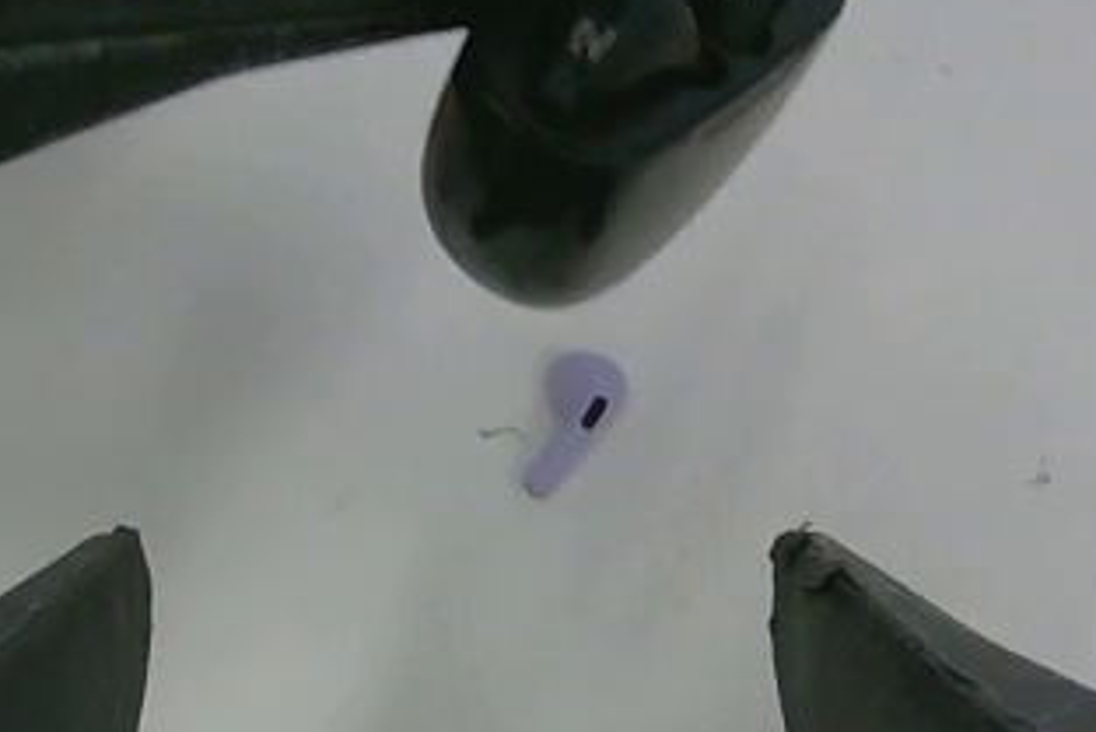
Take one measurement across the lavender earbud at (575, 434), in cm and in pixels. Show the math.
Physical size ≈ 2.6 cm
Endpoints: (566, 481), (593, 354)
Apparent size = √((593 − 566)² + (481 − 354)²) = 130 px
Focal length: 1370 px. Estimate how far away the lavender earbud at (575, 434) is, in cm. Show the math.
Distance = focal length × physical size / apparent size = 1370 × 2.6 / 130 = 27.4 cm
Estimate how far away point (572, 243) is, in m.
0.118
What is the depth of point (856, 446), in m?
0.299
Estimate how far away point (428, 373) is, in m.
0.283
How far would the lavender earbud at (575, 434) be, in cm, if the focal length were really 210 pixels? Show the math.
Distance = focal length × physical size / apparent size = 210 × 2.6 / 130 = 4.2 cm
